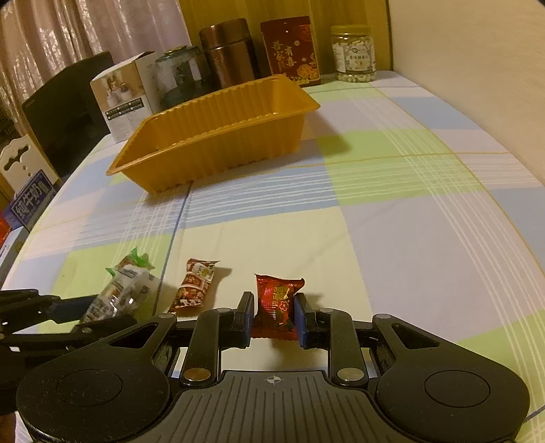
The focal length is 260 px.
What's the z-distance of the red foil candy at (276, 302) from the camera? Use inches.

about 5.4 inches

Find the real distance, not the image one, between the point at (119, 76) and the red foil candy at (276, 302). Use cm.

about 59.3 centimeters

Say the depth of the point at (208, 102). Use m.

about 0.429 meters

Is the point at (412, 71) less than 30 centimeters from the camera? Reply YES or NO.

NO

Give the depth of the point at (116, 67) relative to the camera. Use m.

about 0.439 meters

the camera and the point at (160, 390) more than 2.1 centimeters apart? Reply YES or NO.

YES

